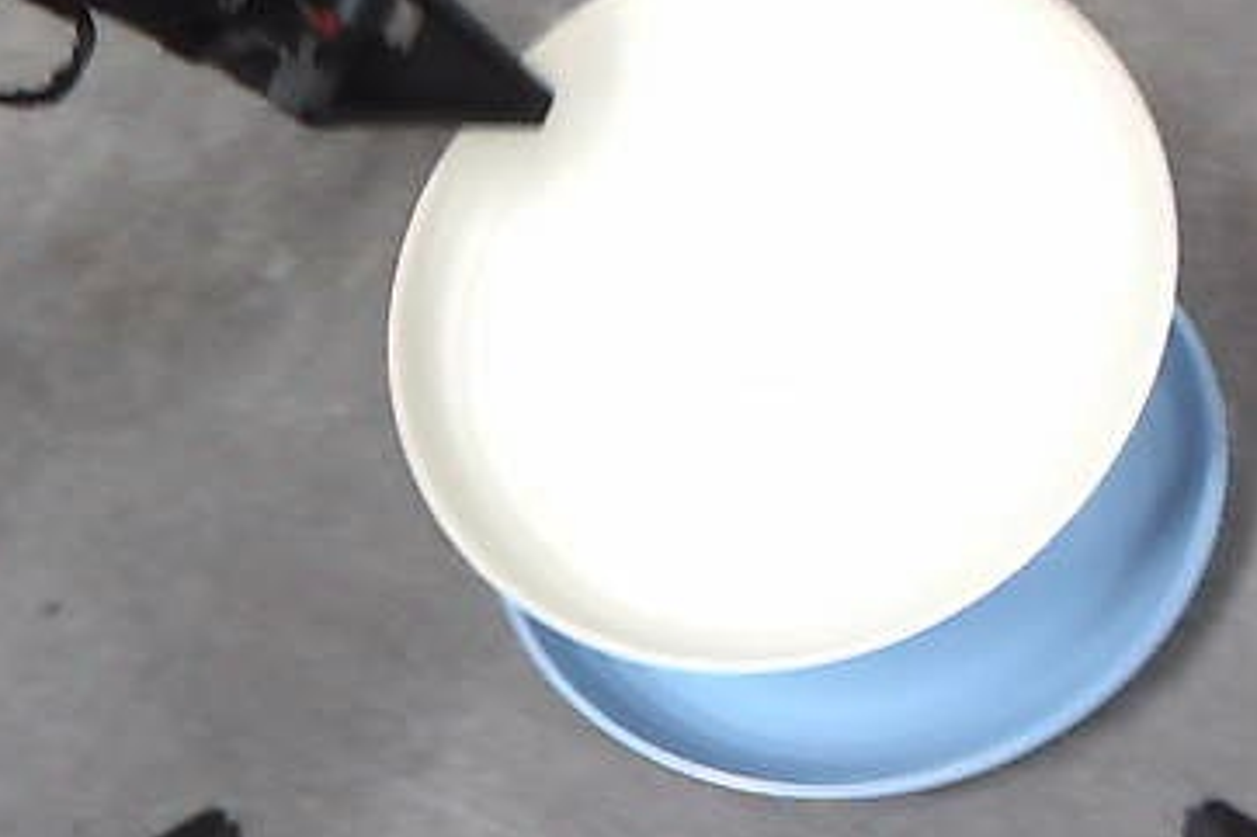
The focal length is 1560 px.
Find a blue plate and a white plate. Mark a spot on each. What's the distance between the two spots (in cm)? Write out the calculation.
Blue plate: pixel (1102, 609), depth ≈ 40.4 cm
White plate: pixel (786, 293), depth ≈ 40.2 cm
Gap in the image plane ≈ 11.5 cm
Depth gap = 40.4 − 40.2 = 0.2 cm
Straight-line distance = √(gap in the image plane² + depth gap²) = √(11.5² + 0.2²) = 11.5 cm
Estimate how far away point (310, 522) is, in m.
0.472
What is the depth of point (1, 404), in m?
0.519
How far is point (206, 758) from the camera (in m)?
0.441
